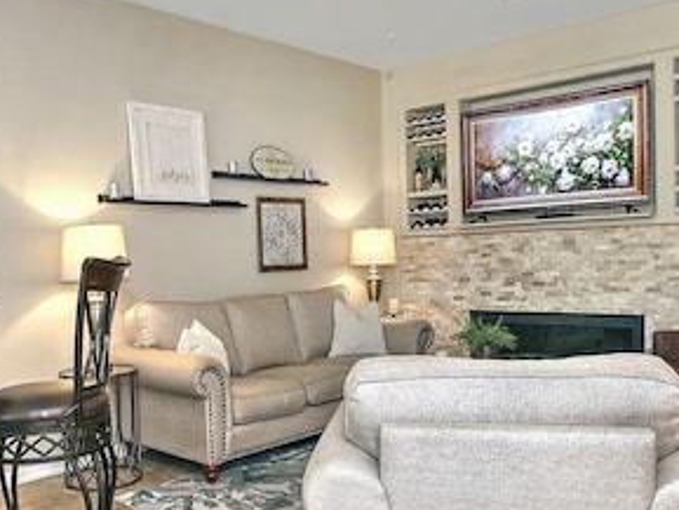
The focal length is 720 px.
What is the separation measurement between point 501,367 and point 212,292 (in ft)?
11.1

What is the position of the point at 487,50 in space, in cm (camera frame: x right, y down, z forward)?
(113, -159, 591)

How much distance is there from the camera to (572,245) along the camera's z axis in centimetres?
557

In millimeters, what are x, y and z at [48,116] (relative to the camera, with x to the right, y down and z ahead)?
(-1661, -784, 3990)

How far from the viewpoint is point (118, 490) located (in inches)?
141

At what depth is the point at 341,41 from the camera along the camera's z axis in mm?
5582

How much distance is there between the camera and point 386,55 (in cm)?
605

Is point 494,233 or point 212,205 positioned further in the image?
point 494,233

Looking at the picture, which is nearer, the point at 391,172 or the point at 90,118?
the point at 90,118

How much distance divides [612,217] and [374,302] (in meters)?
1.84

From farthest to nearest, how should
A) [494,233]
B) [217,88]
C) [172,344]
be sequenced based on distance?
1. [494,233]
2. [217,88]
3. [172,344]

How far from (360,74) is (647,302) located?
2904 mm

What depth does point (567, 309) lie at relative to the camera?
5.57 m

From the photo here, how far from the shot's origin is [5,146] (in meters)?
3.78

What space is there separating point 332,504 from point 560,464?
1.76 feet

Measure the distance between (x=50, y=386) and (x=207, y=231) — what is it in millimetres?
2746

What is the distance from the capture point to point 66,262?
388 centimetres

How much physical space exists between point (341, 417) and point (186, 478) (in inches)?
82.8

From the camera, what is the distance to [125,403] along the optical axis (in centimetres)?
416

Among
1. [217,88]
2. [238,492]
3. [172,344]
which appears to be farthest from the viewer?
[217,88]

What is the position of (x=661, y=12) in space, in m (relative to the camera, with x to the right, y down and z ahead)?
(2.13, -1.61, 5.19)

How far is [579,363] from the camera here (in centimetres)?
183

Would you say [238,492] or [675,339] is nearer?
[238,492]
